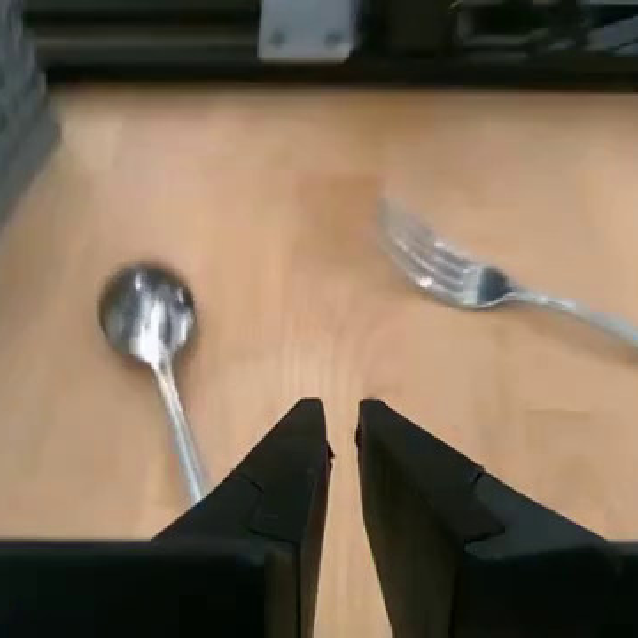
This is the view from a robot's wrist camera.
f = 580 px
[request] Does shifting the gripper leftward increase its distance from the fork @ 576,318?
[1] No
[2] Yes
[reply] 2
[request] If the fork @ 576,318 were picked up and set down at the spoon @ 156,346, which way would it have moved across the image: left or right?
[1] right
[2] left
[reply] 2
